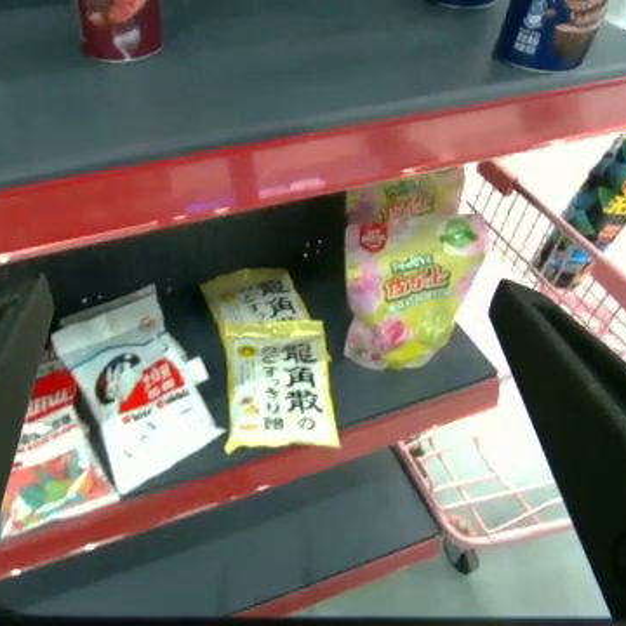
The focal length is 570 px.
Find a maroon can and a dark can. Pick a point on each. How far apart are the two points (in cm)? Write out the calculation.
Maroon can: pixel (126, 40), depth ≈ 42.5 cm
Dark can: pixel (548, 33), depth ≈ 41.3 cm
Gap in the image plane ≈ 31.1 cm
Depth gap = 42.5 − 41.3 = 1.2 cm
Straight-line distance = √(gap in the image plane² + depth gap²) = √(31.1² + 1.2²) = 31.1 cm
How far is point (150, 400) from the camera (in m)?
0.663
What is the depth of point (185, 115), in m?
0.374
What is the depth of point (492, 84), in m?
0.408
